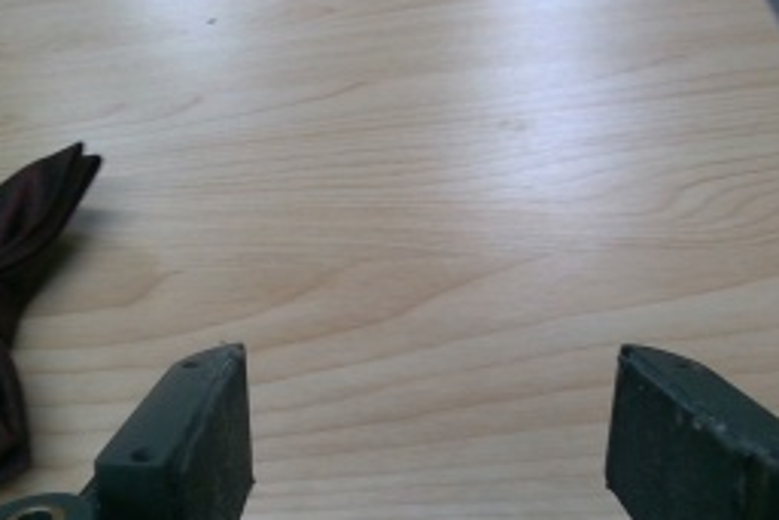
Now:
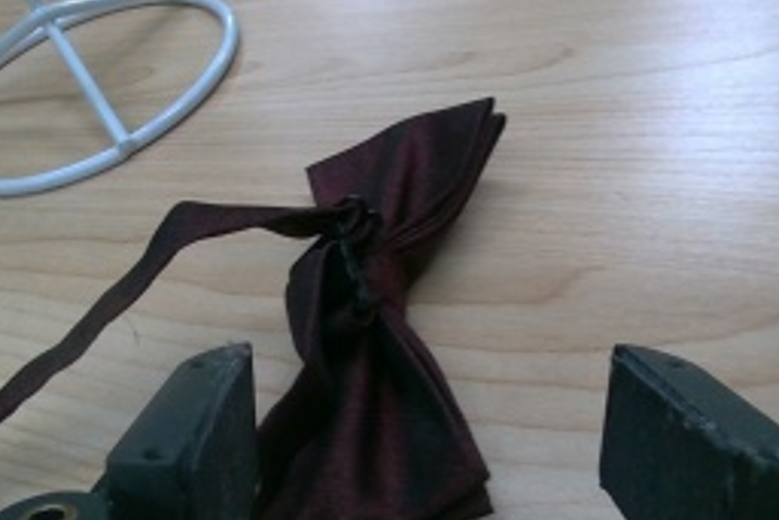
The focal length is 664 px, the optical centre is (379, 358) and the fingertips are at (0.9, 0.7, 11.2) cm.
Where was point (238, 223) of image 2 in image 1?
out of view
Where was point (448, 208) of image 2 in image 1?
[41, 235]
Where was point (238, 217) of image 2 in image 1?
out of view
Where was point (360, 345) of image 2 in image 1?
out of view
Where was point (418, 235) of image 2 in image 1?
[11, 260]
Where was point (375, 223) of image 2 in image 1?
out of view
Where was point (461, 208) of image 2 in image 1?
[57, 235]
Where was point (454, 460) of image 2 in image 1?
[0, 434]
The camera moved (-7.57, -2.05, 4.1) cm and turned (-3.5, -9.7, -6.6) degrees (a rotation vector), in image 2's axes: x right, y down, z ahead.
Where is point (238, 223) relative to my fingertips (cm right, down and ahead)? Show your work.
Match in image 1: out of view, so can't triangulate
Estimated depth ~ 15.2 cm
Right of the camera = (x - centre x) * depth / focal length = (238 - 379) * 15.2 / 664 = -3.2 cm
Down from the camera = (y - centre y) * depth / focal length = (223 - 358) * 15.2 / 664 = -3.1 cm
Offset = (right, down, depth) - fingertips = (-3.2, -3.1, 15.2) - (0.9, 0.7, 11.2) = (-4.1, -3.8, 4.0) cm
Is that point where the fingertips would close? no
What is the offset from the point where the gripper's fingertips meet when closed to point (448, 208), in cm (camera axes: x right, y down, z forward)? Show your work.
Match in image 1: (41, 235)
Lens distortion: small
Corrected for the turn = (41, 235) rotated by (3.5, 9.7, 6.6) degrees = (186, 172)
Parallax in x = 186 - 448 = -262 px
Pixels from centre = 186 - 379 = -193 px
Depth = (focal length * move right - pixels from centre * move ahead) / parallax = (664 * (-7.57) - (-193) * 4.1) / (-262) = (-5026.48 - (-791.3)) / (-262) = -4235.18 / (-262) = 16.2 cm
Right of the camera = (x - centre x) * depth / focal length = (448 - 379) * 16.2 / 664 = 1.7 cm
Down from the camera = (y - centre y) * depth / focal length = (208 - 358) * 16.2 / 664 = -3.7 cm
Offset = (right, down, depth) - fingertips = (1.7, -3.7, 16.2) - (0.9, 0.7, 11.2) = (0.8, -4.4, 5.0) cm
Is that point where the fingertips would close? no
